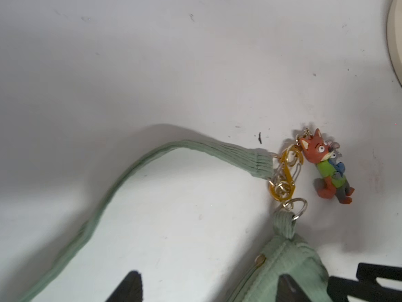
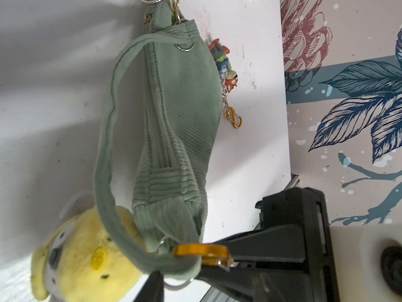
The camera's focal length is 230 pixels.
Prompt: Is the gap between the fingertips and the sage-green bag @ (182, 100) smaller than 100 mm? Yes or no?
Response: no

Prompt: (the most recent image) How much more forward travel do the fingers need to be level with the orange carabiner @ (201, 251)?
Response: 21 mm or so.

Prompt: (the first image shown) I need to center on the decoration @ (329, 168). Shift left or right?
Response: Right, no doubt.

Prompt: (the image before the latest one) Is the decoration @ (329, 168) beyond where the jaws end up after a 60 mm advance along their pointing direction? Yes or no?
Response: yes

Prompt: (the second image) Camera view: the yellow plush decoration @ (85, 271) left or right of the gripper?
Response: I'd say left.

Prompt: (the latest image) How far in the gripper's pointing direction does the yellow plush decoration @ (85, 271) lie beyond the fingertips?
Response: 25 mm in the pointing direction.

